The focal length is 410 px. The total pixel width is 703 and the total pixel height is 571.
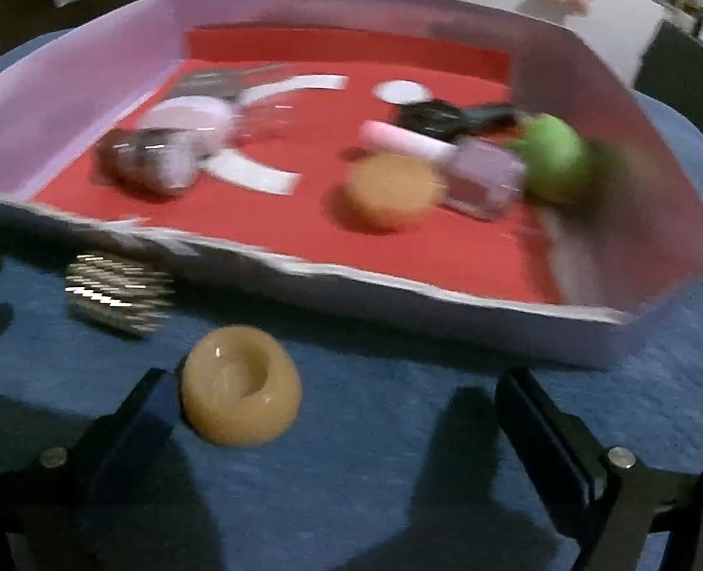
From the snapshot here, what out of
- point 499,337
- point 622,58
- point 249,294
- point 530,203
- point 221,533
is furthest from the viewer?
point 622,58

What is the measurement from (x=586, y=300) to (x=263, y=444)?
0.440 ft

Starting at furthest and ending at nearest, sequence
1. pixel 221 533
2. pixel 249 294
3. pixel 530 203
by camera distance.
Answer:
1. pixel 530 203
2. pixel 249 294
3. pixel 221 533

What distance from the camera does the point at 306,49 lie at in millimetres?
268

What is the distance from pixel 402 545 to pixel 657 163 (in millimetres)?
157

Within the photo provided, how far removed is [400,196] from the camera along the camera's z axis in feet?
0.518

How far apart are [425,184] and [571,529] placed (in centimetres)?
13.5

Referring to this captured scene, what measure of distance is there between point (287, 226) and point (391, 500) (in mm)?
113

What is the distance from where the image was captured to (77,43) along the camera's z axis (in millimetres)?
186

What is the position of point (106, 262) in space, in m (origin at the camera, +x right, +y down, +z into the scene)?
(-0.084, -0.007, 0.123)

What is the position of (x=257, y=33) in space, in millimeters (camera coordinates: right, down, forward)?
(-70, -190, 262)

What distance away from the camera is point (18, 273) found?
5.67 inches

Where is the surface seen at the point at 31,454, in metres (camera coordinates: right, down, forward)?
(-0.107, 0.060, 0.098)

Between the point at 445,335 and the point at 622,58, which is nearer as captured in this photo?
the point at 445,335

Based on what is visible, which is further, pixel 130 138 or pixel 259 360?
pixel 130 138

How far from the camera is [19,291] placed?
0.138 m

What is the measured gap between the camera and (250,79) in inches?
10.15

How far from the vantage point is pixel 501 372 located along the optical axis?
132 millimetres

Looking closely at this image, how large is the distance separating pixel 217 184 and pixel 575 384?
17.7cm

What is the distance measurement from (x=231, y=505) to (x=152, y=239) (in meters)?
0.080

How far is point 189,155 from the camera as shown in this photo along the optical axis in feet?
0.567

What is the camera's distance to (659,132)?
11.8 cm

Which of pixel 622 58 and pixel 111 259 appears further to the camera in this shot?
pixel 622 58
